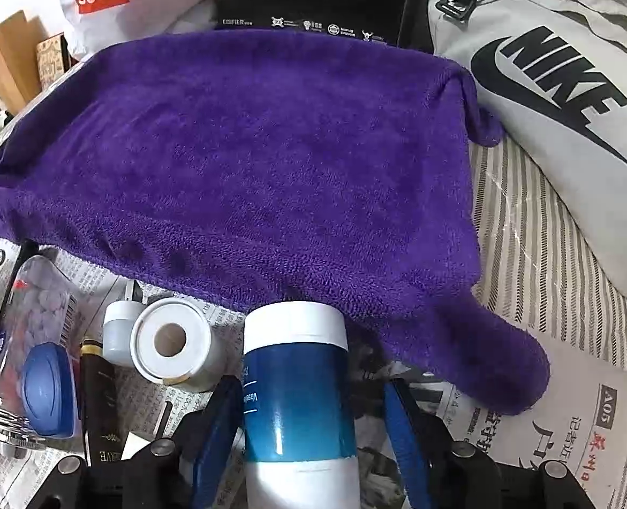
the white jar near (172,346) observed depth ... 10 cm
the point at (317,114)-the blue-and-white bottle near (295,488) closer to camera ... the blue-and-white bottle near (295,488)
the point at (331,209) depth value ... 16 cm
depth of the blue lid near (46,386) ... 8 cm
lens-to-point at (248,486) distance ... 8 cm
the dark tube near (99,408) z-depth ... 9 cm
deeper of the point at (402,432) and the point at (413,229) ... the point at (413,229)
